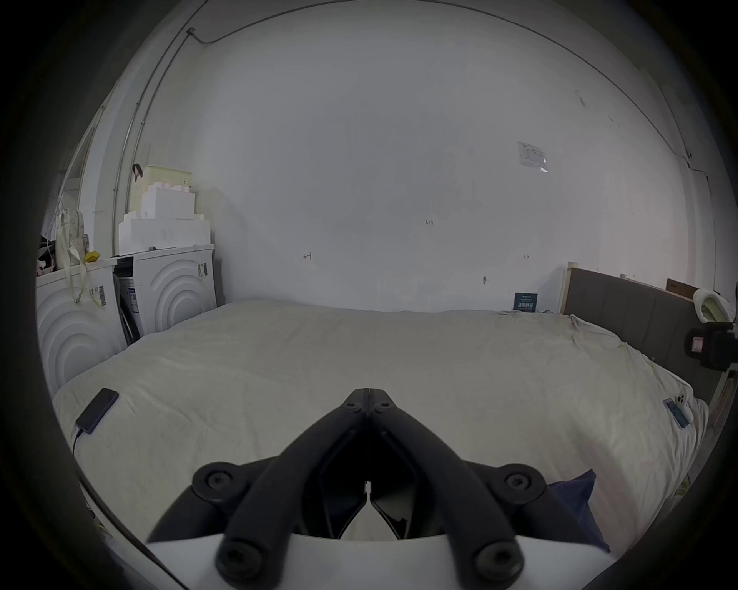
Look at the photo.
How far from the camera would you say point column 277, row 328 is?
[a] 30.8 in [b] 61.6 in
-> a
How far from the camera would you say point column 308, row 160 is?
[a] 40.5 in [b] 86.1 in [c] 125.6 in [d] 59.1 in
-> a
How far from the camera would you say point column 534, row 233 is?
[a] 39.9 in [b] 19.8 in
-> a
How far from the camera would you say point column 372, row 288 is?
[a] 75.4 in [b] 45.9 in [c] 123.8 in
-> b
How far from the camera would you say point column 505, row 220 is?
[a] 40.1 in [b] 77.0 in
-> a
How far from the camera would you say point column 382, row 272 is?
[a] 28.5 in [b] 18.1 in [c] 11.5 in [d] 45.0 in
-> d
